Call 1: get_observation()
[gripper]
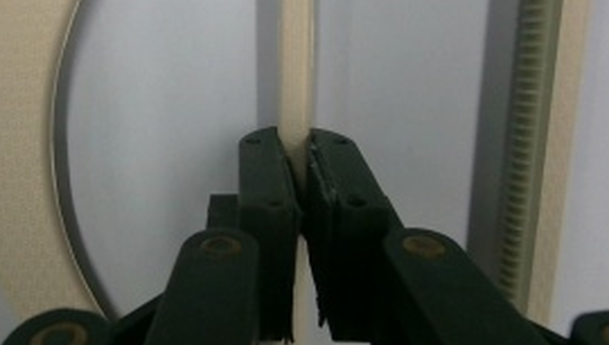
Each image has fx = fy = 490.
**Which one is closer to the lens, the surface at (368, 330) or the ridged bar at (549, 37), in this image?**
It's the surface at (368, 330).

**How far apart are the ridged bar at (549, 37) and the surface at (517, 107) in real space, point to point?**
That's roughly 0.015 m.

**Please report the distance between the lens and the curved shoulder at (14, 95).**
Roughly 0.093 m.

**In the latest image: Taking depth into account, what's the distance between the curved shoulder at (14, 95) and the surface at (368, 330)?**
My estimate is 0.080 m.

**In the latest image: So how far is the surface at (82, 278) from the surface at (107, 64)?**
Roughly 0.047 m in a straight line.

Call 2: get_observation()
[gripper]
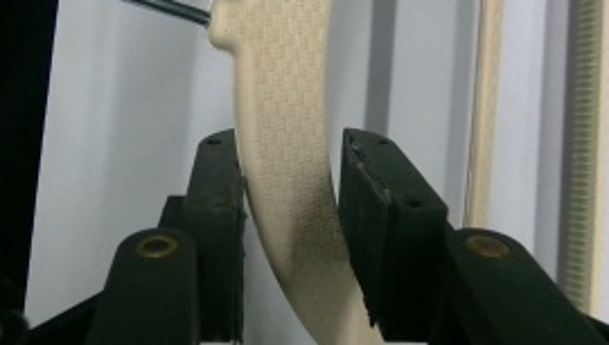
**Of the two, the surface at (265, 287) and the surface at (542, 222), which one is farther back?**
It would be the surface at (542, 222).

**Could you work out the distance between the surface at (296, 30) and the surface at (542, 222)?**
Somewhere around 0.116 m.

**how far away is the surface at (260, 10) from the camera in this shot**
The depth is 0.073 m.

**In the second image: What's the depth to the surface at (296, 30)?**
Estimated at 0.075 m.

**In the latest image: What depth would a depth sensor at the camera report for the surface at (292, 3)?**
Its depth is about 0.074 m.

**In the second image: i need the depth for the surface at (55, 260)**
I'd estimate 0.129 m.

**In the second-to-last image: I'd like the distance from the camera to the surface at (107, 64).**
0.095 m, roughly.

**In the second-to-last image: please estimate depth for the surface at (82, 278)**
0.104 m.

